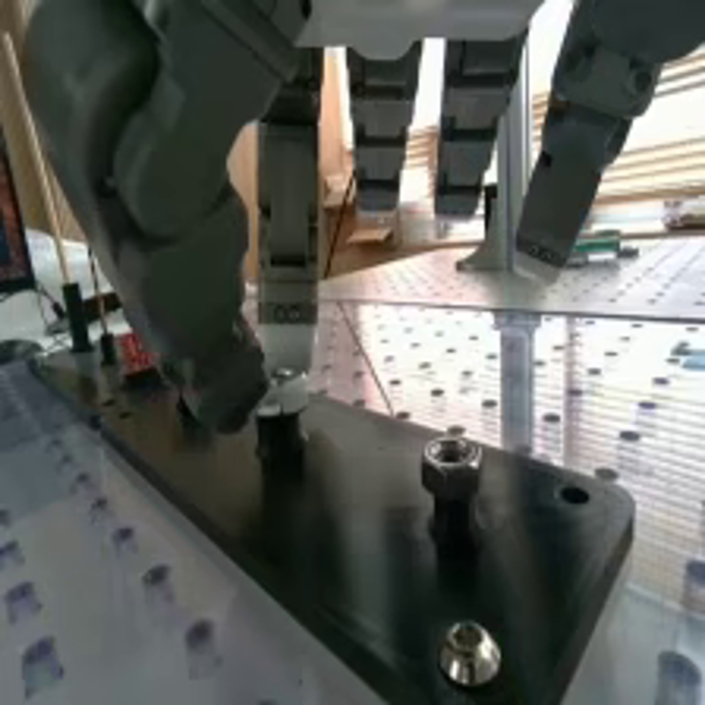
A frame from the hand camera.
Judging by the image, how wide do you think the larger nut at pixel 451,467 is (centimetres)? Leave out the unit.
1.2
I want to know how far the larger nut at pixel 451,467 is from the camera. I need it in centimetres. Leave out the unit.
9.2
